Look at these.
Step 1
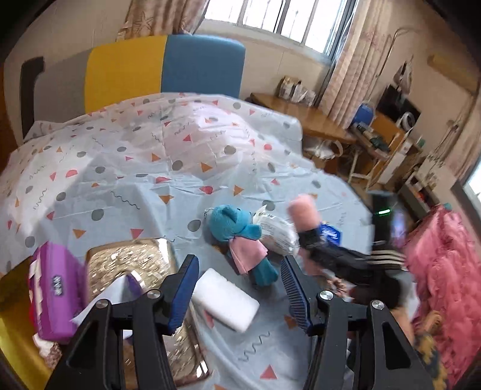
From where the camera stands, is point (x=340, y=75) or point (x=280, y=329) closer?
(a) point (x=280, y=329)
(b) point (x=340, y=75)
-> a
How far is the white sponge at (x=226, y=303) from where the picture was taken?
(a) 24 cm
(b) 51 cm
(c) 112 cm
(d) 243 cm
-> a
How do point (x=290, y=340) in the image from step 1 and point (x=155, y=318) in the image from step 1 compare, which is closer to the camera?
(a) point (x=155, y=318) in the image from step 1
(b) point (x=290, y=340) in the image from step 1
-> a
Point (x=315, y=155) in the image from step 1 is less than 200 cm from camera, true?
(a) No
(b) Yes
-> b
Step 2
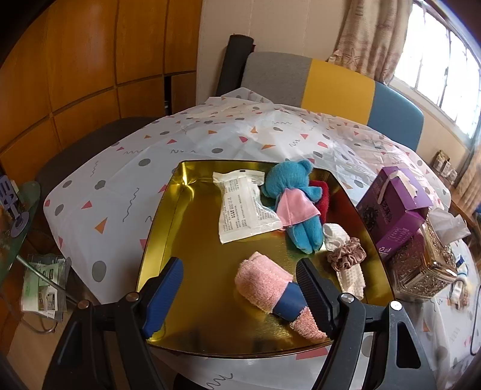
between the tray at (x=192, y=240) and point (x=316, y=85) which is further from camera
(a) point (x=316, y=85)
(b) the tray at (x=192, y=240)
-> a
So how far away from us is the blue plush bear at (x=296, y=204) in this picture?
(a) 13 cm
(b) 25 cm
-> b
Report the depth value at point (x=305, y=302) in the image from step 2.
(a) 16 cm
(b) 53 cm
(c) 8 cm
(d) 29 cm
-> a
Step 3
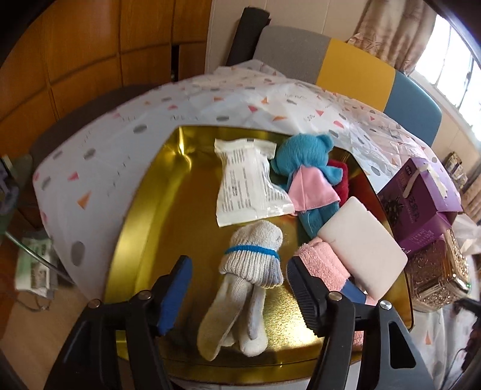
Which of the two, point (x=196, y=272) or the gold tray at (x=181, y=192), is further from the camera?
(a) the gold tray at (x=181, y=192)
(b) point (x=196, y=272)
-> a
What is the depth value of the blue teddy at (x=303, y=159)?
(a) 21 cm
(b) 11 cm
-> a
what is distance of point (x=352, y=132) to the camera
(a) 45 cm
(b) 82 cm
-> a
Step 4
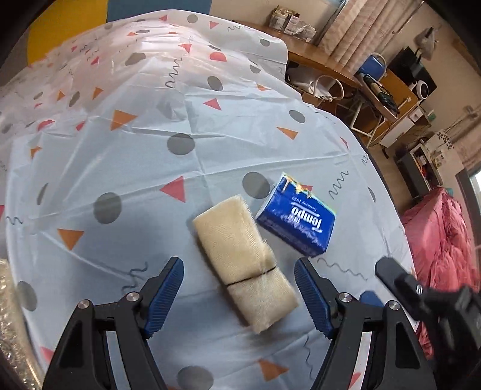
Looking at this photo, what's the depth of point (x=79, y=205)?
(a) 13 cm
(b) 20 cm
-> a
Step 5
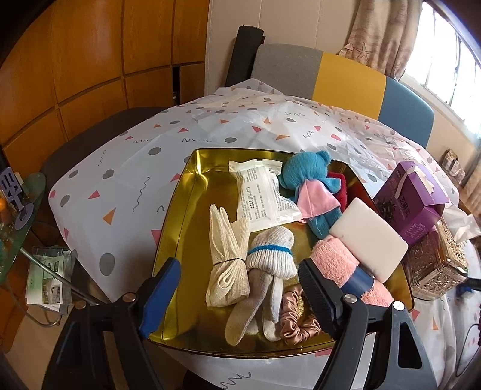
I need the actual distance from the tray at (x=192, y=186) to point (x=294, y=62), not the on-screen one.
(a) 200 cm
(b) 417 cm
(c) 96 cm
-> c
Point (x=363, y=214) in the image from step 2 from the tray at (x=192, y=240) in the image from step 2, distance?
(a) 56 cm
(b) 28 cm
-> b
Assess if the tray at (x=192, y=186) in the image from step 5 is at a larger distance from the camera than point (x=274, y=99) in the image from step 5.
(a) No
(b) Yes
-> a
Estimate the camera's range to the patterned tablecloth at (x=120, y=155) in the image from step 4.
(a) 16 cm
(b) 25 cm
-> a
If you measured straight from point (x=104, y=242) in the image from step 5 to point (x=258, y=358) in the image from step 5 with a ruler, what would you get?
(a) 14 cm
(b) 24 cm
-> b
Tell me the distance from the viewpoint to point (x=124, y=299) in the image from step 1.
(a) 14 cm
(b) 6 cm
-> a
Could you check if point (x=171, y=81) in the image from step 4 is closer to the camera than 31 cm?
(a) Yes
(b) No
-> a
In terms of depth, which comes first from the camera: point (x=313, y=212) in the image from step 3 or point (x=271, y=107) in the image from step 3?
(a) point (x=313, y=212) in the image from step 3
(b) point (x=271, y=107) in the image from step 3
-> a
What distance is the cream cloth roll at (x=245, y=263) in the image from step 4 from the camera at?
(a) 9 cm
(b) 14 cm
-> b
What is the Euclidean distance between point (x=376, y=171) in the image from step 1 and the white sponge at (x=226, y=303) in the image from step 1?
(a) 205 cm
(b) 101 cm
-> a
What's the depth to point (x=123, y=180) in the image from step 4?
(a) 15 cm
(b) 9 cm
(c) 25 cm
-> a
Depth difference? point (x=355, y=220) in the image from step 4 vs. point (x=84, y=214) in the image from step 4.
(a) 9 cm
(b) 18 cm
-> a
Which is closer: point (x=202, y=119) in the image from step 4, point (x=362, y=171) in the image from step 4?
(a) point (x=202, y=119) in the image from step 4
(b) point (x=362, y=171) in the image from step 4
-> a
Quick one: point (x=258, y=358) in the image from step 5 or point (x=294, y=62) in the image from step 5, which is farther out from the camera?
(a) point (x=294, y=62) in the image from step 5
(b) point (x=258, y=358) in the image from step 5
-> a
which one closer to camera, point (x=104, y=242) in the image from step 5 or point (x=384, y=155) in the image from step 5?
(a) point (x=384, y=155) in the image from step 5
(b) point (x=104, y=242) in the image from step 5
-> b
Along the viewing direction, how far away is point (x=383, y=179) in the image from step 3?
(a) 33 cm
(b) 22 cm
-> a
